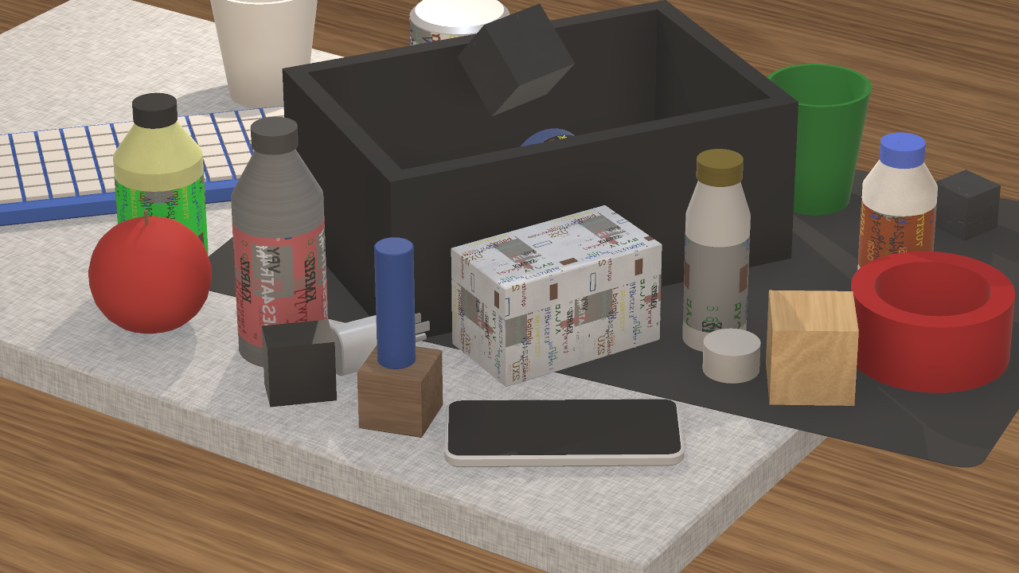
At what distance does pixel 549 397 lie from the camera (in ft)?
6.259

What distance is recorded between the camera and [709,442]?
6.095 ft

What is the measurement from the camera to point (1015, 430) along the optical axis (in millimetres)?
3220

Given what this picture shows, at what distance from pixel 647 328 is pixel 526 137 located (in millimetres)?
258

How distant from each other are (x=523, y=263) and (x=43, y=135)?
48.1cm

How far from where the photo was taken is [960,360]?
6.237 ft

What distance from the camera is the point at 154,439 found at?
3.209 meters

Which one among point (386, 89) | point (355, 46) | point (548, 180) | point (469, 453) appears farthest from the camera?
point (355, 46)

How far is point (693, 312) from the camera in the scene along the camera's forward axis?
195.0 cm

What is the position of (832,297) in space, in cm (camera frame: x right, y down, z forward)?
(20.8, 0.7, 191.1)

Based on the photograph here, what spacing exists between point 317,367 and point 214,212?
28.9 cm

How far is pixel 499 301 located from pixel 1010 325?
333 mm

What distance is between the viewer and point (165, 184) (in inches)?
78.65

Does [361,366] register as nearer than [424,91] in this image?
Yes

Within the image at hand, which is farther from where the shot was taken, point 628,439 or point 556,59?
point 556,59

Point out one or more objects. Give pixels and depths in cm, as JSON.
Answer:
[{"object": "cap", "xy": [731, 356], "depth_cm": 191.2}, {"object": "block", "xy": [400, 394], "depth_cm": 185.2}]

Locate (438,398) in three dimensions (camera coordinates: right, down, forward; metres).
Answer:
(-0.045, 0.071, 1.885)

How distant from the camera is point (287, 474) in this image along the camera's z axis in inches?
73.69
